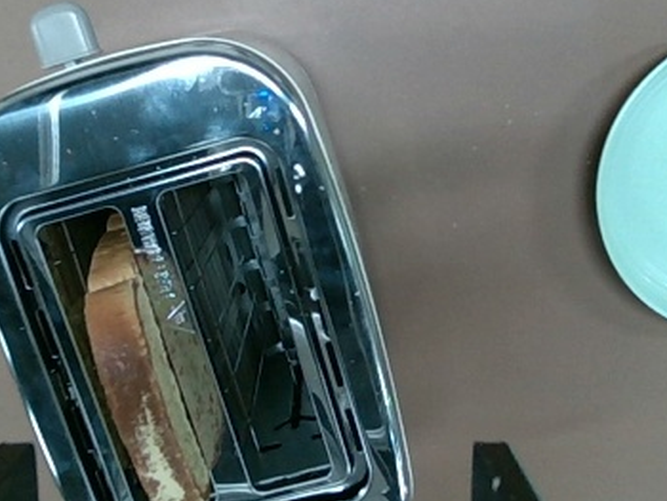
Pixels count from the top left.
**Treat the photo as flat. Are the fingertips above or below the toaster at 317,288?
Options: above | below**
below

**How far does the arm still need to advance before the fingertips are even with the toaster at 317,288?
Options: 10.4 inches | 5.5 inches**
5.5 inches

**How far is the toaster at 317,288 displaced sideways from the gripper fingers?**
Right: 0.6 inches

